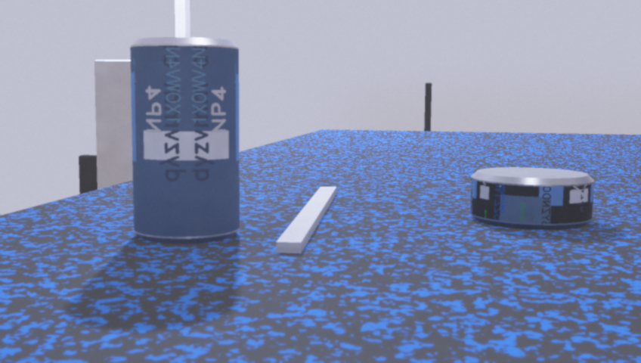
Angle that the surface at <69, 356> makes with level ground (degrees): 0°
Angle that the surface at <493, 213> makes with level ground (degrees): 90°
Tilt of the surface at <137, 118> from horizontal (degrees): 90°
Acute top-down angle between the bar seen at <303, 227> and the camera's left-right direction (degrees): 84°
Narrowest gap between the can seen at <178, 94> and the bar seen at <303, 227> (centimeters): 3 cm
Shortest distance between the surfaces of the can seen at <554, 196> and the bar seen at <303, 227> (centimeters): 11 cm
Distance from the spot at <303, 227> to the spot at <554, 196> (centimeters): 17 cm
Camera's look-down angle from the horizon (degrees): 7°
